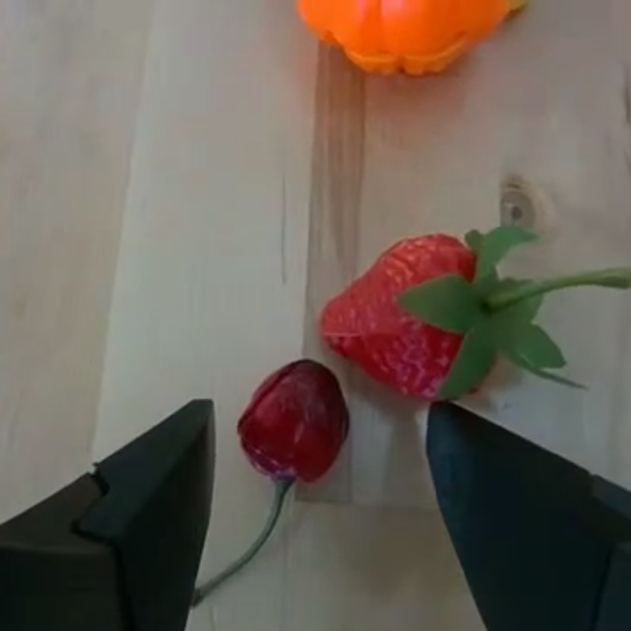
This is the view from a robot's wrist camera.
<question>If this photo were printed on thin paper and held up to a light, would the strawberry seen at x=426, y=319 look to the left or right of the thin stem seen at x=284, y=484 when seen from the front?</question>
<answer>right</answer>
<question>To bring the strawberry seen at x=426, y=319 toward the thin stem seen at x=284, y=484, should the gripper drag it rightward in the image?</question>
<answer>no</answer>
